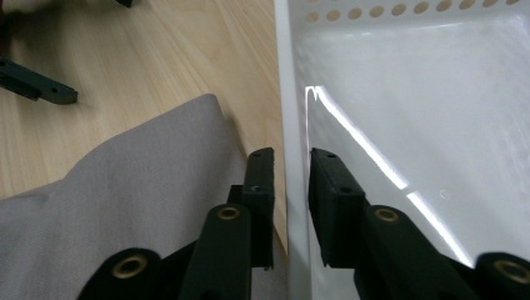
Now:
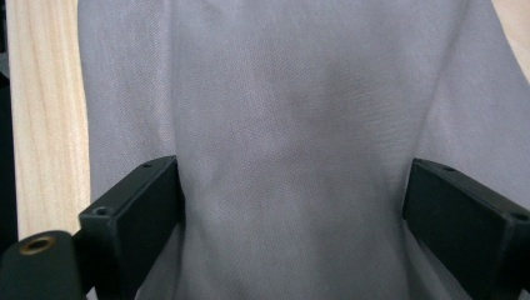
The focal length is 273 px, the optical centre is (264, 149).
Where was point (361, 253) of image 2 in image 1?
out of view
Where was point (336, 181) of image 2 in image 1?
out of view
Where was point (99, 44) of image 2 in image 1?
out of view
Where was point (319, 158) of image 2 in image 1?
out of view
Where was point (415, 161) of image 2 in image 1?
on the gripper
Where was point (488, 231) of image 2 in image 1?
on the gripper
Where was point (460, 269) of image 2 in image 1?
on the gripper
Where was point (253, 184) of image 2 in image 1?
out of view
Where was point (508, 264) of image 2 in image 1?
on the gripper
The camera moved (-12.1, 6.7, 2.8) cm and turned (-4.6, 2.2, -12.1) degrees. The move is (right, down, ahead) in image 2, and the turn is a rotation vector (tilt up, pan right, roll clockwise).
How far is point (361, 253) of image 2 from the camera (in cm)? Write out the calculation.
In image 1: out of view, so can't triangulate
Depth by eye ~ 8.4 cm
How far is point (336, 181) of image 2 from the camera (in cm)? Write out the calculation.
In image 1: out of view, so can't triangulate
Depth by eye ~ 8.9 cm
